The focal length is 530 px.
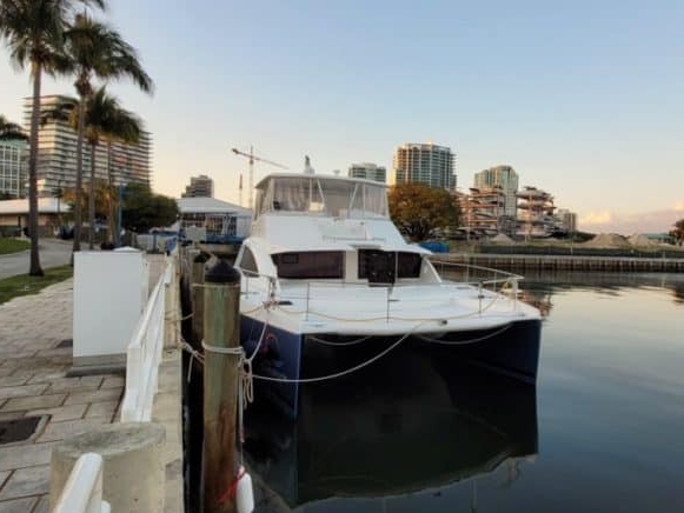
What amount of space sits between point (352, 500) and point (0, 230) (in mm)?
69382

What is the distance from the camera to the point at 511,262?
58.3 m

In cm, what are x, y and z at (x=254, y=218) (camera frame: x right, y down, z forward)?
(-230, -106, 1515)

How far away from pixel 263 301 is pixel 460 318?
329 centimetres

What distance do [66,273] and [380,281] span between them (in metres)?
15.8

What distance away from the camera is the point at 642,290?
31.2 m

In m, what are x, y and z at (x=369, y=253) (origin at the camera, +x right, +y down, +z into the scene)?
(0.61, -0.06, 10.69)

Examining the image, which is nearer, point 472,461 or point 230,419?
point 230,419

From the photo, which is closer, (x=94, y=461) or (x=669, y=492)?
(x=94, y=461)

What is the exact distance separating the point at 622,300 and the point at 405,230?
4550cm

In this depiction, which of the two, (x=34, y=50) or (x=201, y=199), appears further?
(x=201, y=199)

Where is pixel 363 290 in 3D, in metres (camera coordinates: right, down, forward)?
(0.45, 0.63, 9.87)

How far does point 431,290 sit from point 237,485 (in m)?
5.88

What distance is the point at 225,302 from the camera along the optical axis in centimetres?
500

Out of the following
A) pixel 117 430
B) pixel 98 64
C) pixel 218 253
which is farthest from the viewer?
pixel 218 253

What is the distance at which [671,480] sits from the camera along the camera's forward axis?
19.3 feet

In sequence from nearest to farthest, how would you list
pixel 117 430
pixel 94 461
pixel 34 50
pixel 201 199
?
pixel 94 461
pixel 117 430
pixel 34 50
pixel 201 199

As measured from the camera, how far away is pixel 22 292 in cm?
1496

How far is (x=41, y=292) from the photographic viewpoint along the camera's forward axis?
15.0 metres

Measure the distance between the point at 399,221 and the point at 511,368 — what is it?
189 ft

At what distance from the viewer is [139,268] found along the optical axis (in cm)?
695

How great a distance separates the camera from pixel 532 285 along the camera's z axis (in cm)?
3395

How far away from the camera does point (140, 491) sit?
7.63ft
